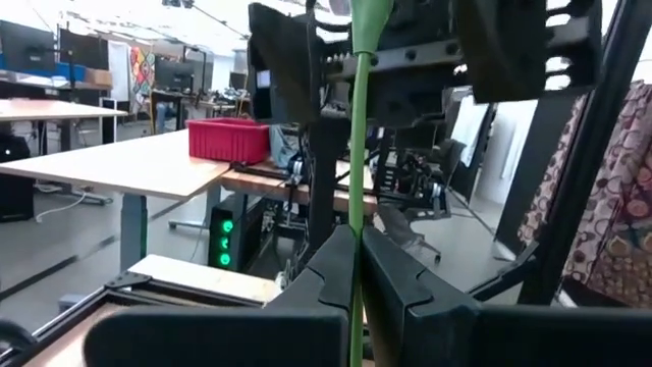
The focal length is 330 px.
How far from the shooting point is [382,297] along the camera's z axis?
0.075 metres

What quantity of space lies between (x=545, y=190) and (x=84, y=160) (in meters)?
3.487

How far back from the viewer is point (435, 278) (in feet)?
0.230

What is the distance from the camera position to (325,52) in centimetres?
19.2

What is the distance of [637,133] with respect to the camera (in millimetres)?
2132

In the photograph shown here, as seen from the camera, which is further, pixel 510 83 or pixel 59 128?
pixel 59 128

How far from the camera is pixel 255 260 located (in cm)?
235.9

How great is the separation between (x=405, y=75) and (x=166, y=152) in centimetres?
198.9

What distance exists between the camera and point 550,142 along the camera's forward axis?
3.065 metres

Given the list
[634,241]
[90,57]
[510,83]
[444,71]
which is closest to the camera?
[510,83]

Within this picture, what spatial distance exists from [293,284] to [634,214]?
2755mm

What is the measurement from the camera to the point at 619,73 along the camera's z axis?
1.384ft

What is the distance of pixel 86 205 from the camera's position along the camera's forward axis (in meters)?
3.029

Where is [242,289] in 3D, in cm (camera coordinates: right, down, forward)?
(-17.7, 21.4, 68.4)

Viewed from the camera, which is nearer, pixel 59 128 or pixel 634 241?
pixel 634 241

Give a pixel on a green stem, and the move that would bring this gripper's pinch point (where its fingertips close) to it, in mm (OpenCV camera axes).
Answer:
(357, 219), offset (0, -8, 3)

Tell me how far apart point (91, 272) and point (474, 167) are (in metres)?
4.365

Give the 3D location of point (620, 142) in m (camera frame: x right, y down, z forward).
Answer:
(2.035, -0.305, 2.268)
